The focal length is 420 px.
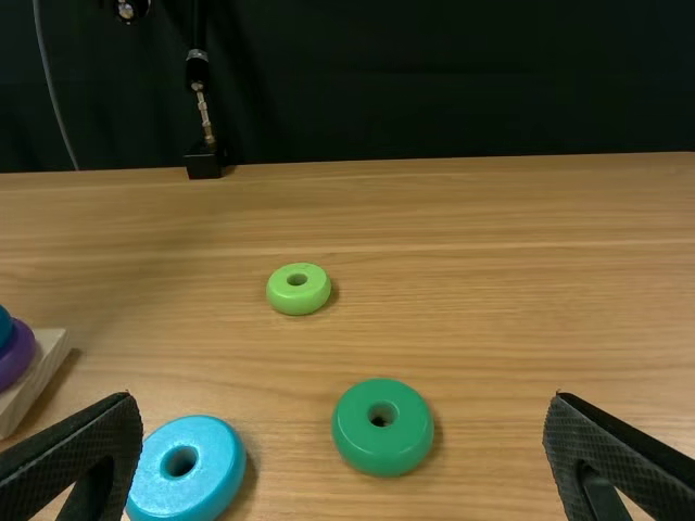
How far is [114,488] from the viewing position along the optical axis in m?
0.09

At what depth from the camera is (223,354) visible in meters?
0.31

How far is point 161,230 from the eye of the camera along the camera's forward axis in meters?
0.47

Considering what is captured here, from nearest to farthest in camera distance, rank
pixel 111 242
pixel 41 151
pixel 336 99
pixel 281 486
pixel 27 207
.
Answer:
pixel 281 486
pixel 111 242
pixel 27 207
pixel 336 99
pixel 41 151

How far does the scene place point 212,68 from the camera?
25.76 inches

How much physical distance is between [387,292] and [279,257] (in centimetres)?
11.6

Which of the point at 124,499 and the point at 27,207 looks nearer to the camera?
the point at 124,499

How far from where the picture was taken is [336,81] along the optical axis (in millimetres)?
647

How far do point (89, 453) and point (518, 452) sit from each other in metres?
0.23

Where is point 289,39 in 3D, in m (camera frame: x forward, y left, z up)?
(0.622, 0.076, 0.332)

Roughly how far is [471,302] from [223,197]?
33.8cm

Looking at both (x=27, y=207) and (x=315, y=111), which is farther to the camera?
(x=315, y=111)

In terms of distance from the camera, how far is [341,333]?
1.061ft

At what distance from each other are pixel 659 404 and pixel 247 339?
0.913 feet

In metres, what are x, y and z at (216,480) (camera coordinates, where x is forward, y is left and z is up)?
(0.212, 0.063, -0.111)

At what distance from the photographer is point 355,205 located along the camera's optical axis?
495 mm

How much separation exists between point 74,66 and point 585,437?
0.81 m

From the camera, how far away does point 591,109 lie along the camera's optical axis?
62.8cm

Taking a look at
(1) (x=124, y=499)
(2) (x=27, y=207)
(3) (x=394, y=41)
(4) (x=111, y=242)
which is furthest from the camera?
(3) (x=394, y=41)

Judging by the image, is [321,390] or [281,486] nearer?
[281,486]

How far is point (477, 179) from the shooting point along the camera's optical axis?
53.8 cm

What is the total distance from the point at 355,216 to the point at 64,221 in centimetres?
35.0

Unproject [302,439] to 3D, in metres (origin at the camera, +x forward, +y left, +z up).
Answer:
(0.252, 0.023, -0.106)
